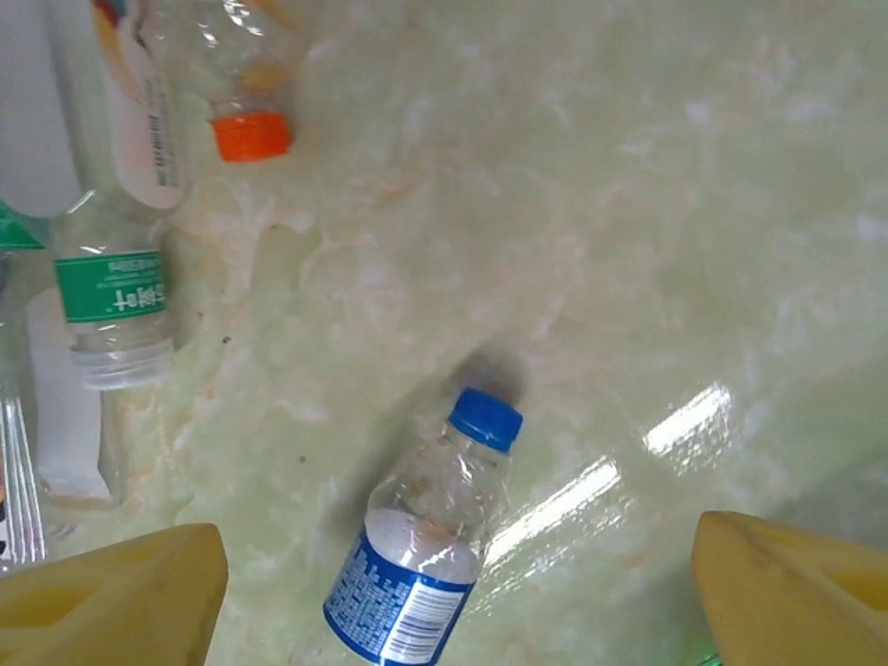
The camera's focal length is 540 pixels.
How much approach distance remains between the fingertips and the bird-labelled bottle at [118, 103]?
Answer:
16.6 cm
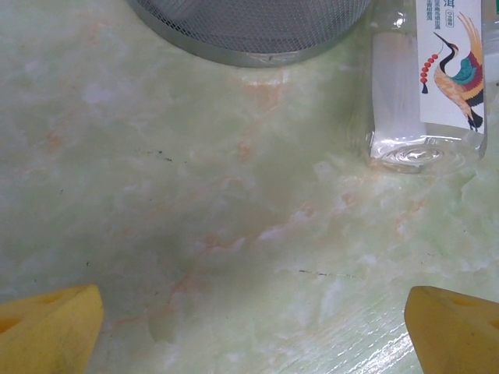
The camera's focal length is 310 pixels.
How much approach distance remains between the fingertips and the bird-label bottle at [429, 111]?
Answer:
9.8 cm
